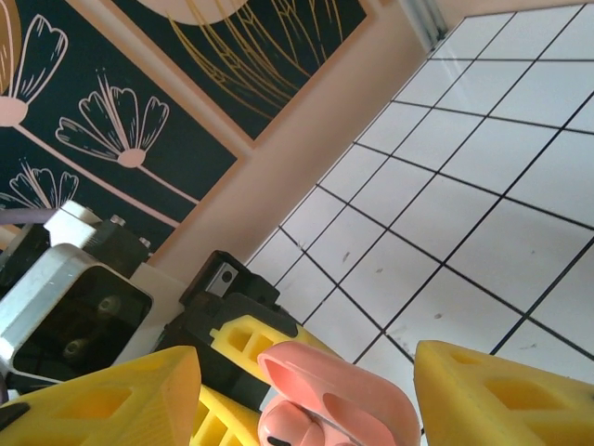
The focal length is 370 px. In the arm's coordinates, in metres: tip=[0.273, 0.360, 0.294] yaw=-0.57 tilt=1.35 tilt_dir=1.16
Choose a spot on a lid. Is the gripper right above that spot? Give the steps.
Lid: pixel (353, 390)
Where the gripper would land: (337, 383)
Offset right in the picture ≈ 0.004 m
Offset up in the picture ≈ -0.003 m
Picture right, in the arm's axes = (cos(yaw), sin(yaw)) = (cos(-0.57), sin(-0.57)) = (0.842, -0.540)
Picture up, in the arm's axes = (-sin(yaw), cos(yaw)) = (0.540, 0.842)
Move = offset right * picture right + offset up * picture up = 0.004 * (0.842, -0.540) + (-0.003) * (0.540, 0.842) = (0.002, -0.005) m
Target = tip + move = (0.273, 0.360) + (0.002, -0.005) = (0.275, 0.355) m
Length of the move = sqrt(0.002^2 + (-0.005)^2) = 0.005 m
Lined up (within 0.02 m)? 0.005 < 0.02, so yes
